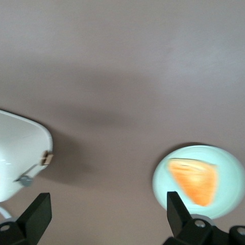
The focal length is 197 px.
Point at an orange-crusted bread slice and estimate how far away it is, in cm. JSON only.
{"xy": [194, 179], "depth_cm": 43.2}
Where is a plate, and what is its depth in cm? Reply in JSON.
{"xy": [162, 178], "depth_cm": 47.5}
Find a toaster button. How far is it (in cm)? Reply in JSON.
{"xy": [24, 179], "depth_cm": 37.4}
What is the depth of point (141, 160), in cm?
48.3
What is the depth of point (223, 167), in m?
0.45
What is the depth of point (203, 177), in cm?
43.3
